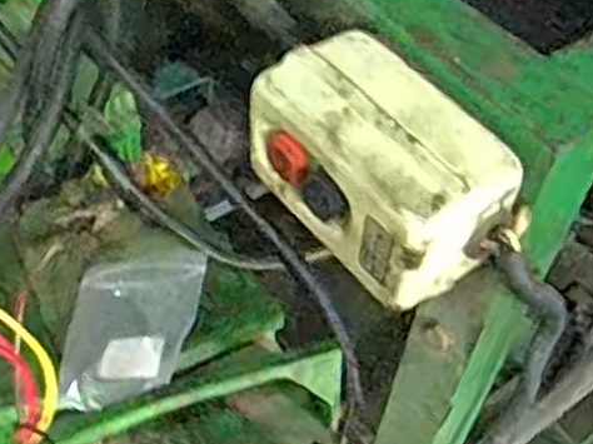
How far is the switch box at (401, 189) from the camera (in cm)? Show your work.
Opposite edges: (278, 60), (481, 261)
Physical size: about 11.4 cm
Size in pixels = sqrt((481 - 278)^2 + (261 - 60)^2) = 286 px
Focal length: about 860 px
Depth = focal length * physical size / size in pixels = 860 * 11.4 / 286 = 34.3 cm
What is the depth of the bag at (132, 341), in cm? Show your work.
Opposite edges: (132, 257), (132, 399)
Physical size: about 7.1 cm
Size in pixels = 399 - 257 = 142 px
Depth = focal length * physical size / size in pixels = 860 * 7.1 / 142 = 43.0 cm
